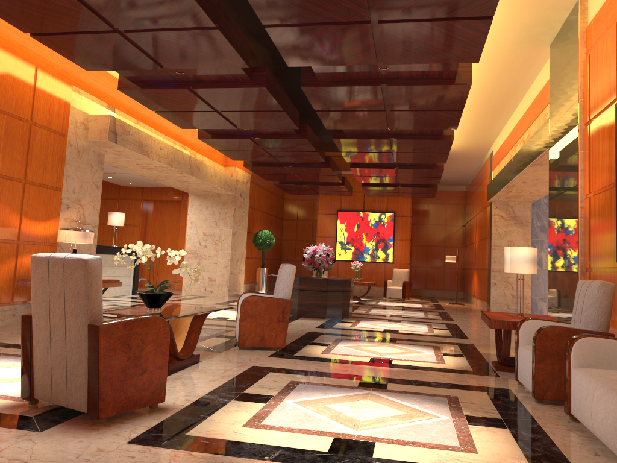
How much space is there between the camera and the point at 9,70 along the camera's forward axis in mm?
6745

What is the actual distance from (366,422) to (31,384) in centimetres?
210

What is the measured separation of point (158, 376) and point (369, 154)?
322 inches

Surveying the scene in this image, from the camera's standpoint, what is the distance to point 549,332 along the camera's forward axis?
411cm

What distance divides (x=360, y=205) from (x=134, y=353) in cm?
1552

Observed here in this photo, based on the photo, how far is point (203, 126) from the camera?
9.37 meters

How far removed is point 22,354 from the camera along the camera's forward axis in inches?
132

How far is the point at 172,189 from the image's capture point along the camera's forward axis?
53.1 ft

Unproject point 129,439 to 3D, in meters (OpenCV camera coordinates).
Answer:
(-0.95, 1.22, 2.84)

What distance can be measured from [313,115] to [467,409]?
8.51 meters

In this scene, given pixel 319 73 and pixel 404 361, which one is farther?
pixel 319 73

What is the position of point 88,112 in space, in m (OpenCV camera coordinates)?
(-3.48, -1.55, 8.47)

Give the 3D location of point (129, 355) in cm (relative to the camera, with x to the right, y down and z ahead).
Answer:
(-107, 87, 319)

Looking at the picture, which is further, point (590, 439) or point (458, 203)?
point (458, 203)

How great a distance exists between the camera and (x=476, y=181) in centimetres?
1652

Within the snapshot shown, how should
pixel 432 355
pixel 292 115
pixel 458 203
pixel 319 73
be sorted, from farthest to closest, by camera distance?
1. pixel 458 203
2. pixel 292 115
3. pixel 319 73
4. pixel 432 355

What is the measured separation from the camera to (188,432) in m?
3.01

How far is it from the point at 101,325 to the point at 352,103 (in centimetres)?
540

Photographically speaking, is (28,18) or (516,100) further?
(516,100)

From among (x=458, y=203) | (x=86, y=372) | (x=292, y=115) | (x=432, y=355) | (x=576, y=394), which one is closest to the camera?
(x=86, y=372)

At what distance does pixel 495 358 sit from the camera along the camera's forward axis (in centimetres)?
619

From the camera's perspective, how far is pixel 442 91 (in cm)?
692

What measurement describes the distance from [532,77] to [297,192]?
9819 millimetres
